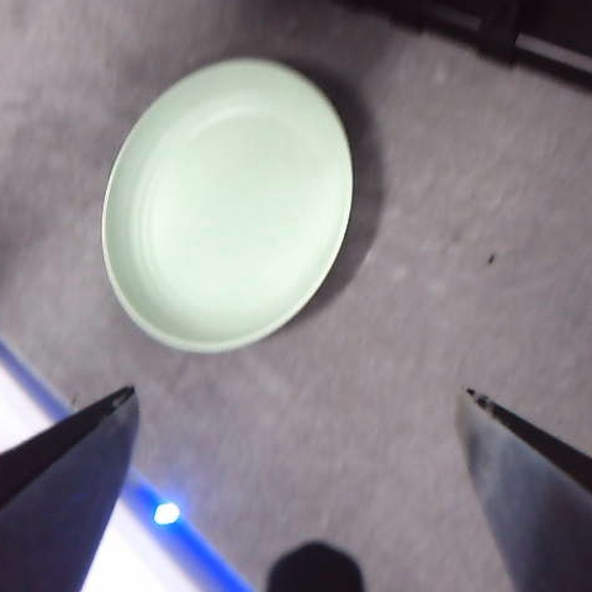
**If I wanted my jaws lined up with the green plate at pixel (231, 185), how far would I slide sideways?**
2.2in to the left.

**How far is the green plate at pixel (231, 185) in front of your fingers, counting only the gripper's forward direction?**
11.7in.

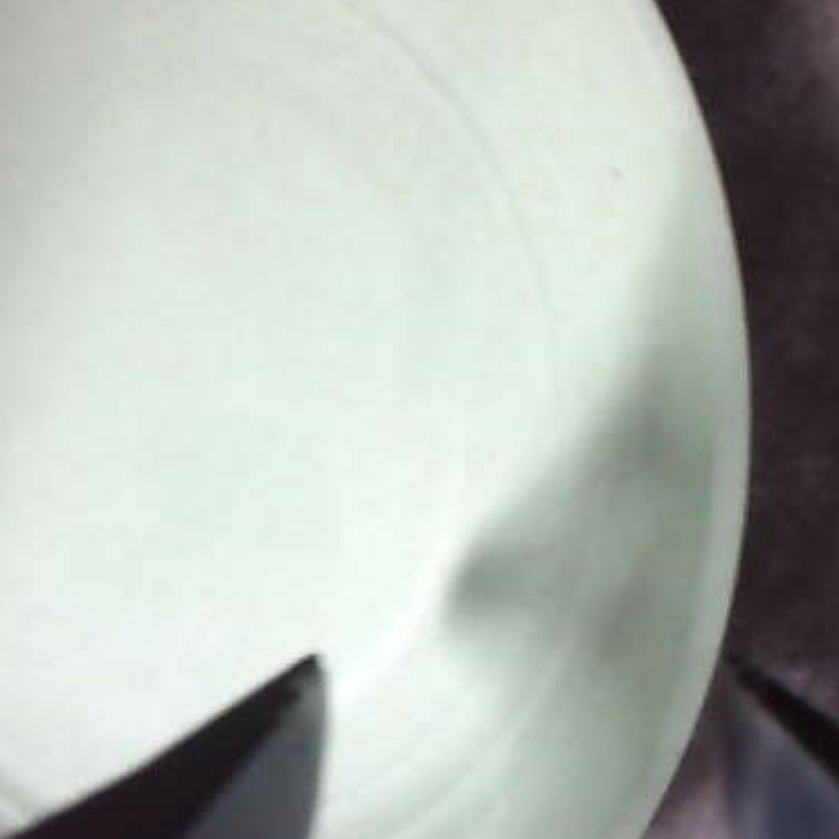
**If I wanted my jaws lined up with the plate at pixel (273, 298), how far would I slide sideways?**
1.6in to the left.

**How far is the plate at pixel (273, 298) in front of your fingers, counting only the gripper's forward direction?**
1.5in.

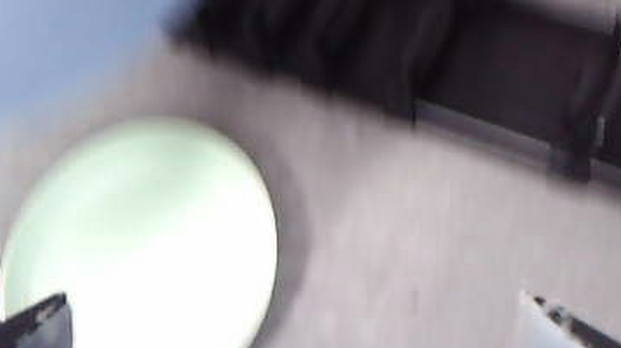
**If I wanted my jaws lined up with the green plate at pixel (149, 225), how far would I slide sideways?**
4.5in to the left.

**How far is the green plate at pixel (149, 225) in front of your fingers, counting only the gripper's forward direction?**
15.0in.

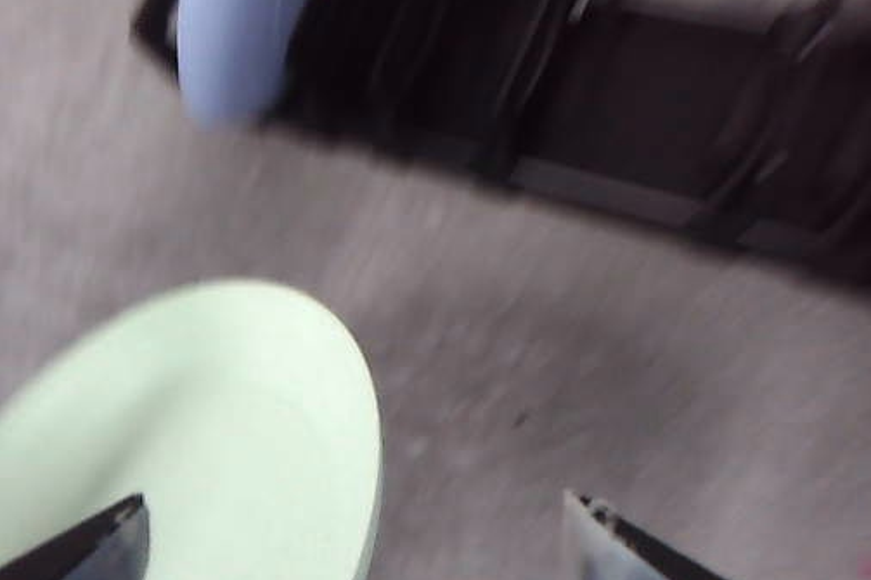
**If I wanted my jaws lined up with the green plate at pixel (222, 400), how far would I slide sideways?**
2.3in to the left.

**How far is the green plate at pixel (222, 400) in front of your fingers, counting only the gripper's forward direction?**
6.7in.

